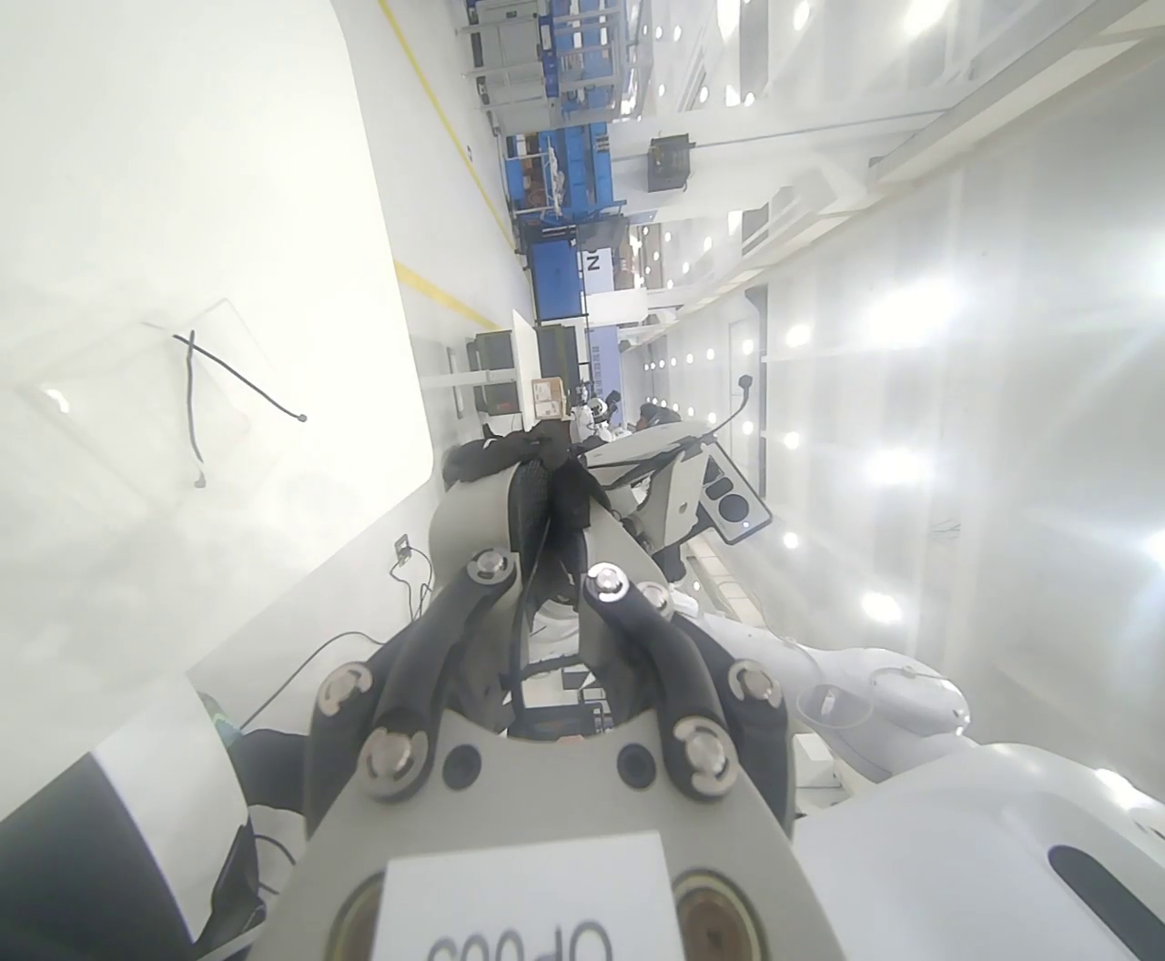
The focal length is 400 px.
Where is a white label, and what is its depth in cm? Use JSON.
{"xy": [596, 899], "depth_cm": 4.9}
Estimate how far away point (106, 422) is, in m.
0.212
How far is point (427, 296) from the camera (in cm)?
243.9
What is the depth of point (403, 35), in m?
2.443
